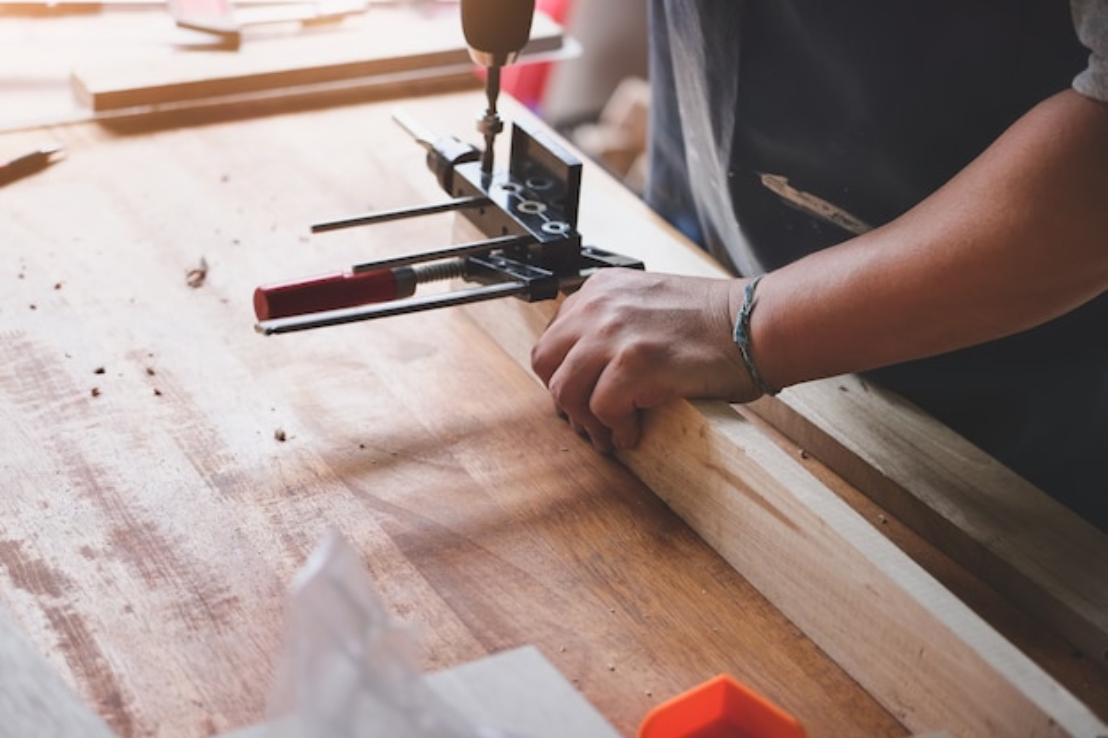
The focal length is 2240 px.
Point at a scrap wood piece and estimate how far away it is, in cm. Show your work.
Pixel: (294, 62)
Opposite edges: (75, 91), (560, 30)
Size in pixels = √((560 − 75)² + (91 − 30)²) = 489 px
Real size ≈ 34.3 cm
Depth = focal length × real size / size in pixels = 2240 × 34.3 / 489 = 157.1 cm
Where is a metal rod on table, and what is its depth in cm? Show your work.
Pixel: (390, 310)
Opposite edges: (255, 328), (524, 285)
Size in pixels = √((524 − 255)² + (328 − 285)²) = 272 px
Real size ≈ 14.4 cm
Depth = focal length × real size / size in pixels = 2240 × 14.4 / 272 = 118.6 cm
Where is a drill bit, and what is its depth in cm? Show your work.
Pixel: (491, 117)
Opposite edges: (487, 174), (494, 68)
Size in pixels = √((494 − 487)² + (174 − 68)²) = 106 px
Real size ≈ 6.0 cm
Depth = focal length × real size / size in pixels = 2240 × 6.0 / 106 = 126.8 cm
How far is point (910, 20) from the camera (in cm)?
121.2
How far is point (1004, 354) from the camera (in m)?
1.27
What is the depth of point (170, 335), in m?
1.26
